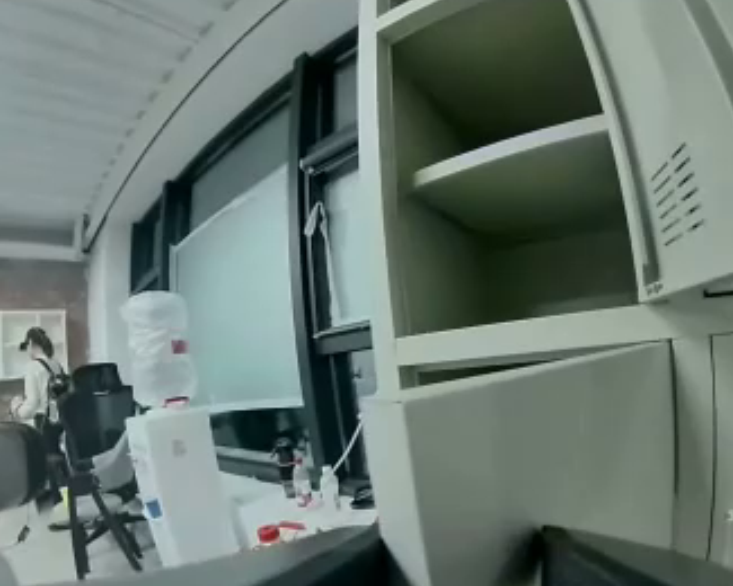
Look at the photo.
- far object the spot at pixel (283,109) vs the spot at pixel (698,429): The spot at pixel (283,109).
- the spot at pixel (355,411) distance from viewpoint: 1.5 m.
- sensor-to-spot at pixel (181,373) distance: 1.4 m.
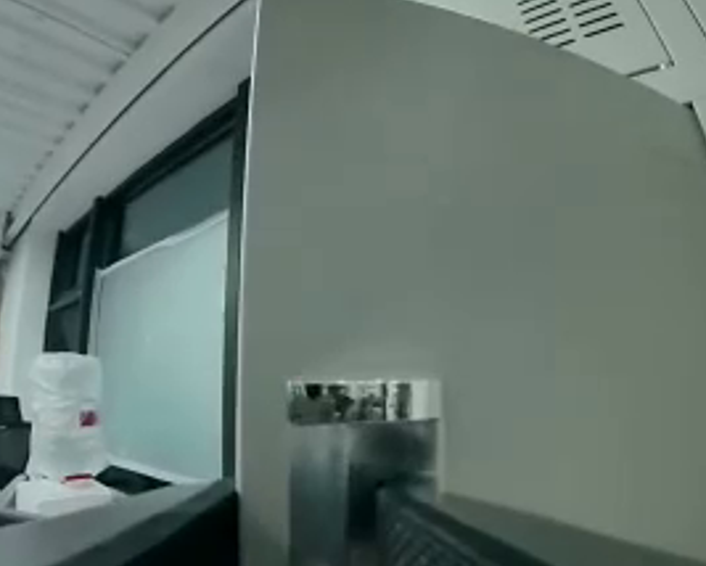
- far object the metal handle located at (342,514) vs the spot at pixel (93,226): The spot at pixel (93,226).
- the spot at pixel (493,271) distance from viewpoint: 0.1 m.
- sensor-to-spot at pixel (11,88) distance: 1.8 m.
